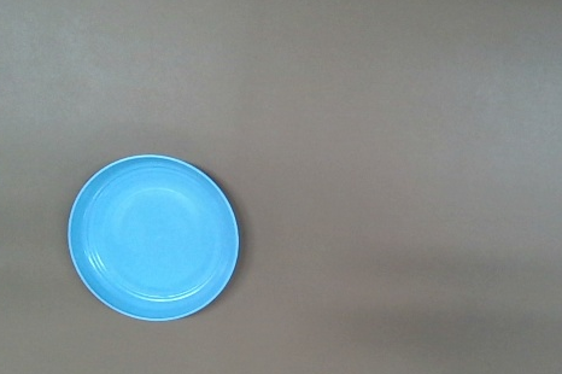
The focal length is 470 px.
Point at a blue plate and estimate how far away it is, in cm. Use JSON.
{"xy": [152, 226], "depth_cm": 56.3}
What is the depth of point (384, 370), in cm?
61.0
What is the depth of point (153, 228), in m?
0.56
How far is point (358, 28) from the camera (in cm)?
53.8
